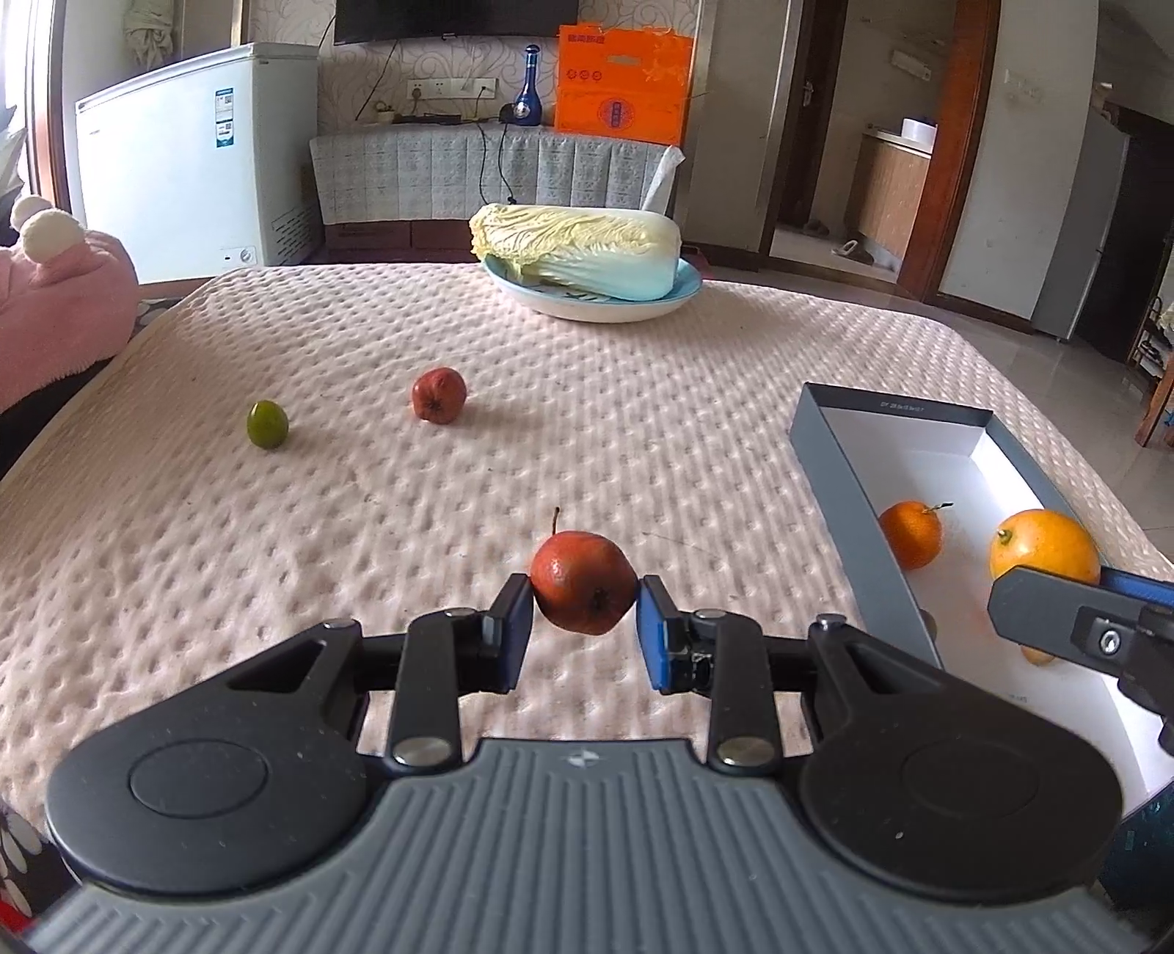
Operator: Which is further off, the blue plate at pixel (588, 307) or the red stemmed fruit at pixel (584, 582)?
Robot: the blue plate
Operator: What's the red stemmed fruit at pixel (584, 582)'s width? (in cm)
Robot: 3.0 centimeters
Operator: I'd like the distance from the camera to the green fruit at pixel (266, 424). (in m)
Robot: 0.281 meters
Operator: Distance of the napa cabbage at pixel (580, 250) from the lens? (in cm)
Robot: 45.3 centimeters
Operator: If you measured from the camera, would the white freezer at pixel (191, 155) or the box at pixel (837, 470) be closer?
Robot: the box
